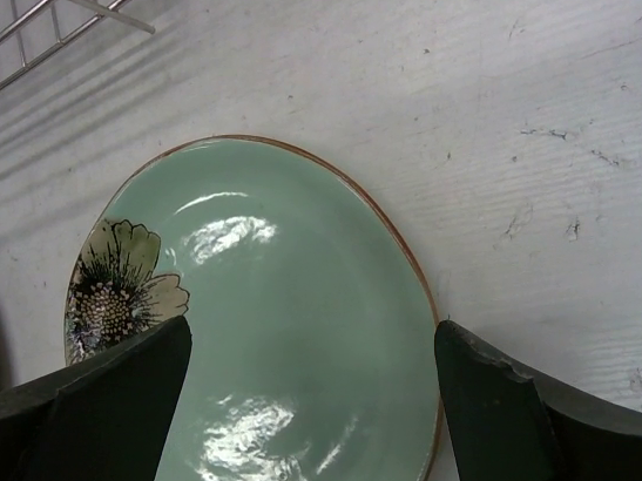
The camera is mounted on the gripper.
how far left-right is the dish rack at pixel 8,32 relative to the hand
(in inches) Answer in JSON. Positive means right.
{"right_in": -7.7}
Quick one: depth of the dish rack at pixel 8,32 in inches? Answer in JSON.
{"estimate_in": 11.1}
